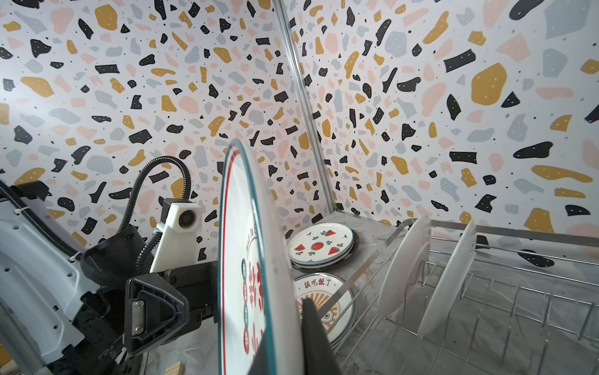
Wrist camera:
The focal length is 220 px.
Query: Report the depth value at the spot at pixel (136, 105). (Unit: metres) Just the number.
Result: 0.656
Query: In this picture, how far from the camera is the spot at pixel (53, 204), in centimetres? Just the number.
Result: 58.0
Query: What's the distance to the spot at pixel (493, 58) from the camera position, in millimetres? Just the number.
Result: 395
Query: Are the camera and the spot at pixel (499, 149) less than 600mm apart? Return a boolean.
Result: True
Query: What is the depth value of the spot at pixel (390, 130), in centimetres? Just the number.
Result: 61.8
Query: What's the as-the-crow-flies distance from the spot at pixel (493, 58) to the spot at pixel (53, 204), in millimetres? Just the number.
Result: 1077
